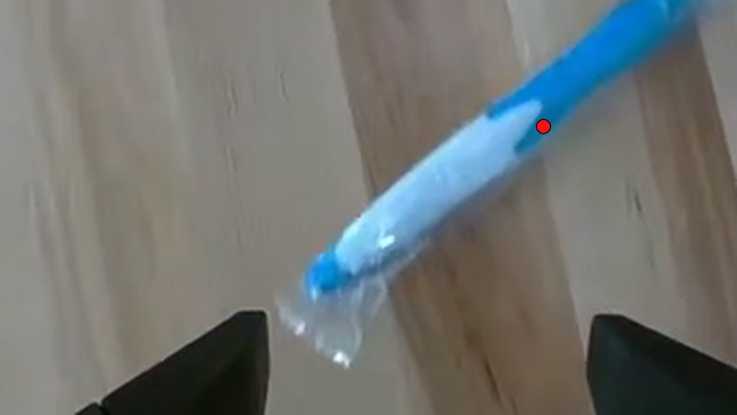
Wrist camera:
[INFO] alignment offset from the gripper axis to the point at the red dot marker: right by 3.3 cm; up by 1.9 cm
